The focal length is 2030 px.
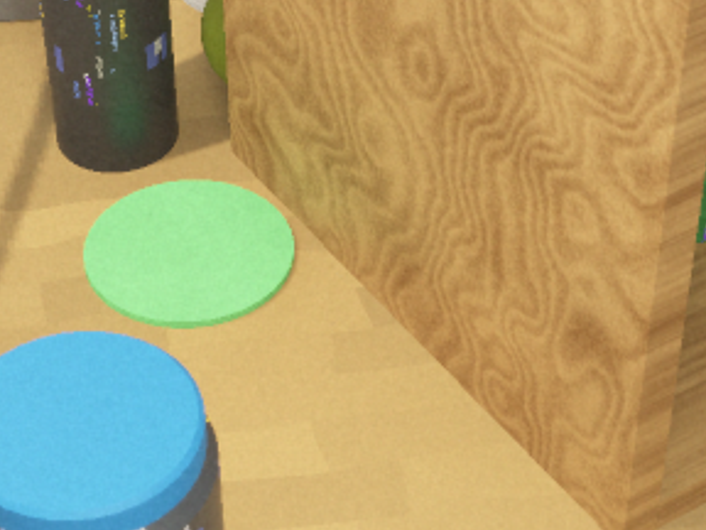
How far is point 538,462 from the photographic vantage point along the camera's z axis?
82.4cm

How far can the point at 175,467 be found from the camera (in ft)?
2.03

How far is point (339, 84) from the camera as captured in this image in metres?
0.84

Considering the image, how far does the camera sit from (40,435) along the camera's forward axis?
62.6cm

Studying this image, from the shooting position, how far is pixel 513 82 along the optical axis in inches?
28.53

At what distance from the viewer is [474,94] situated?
2.465 ft
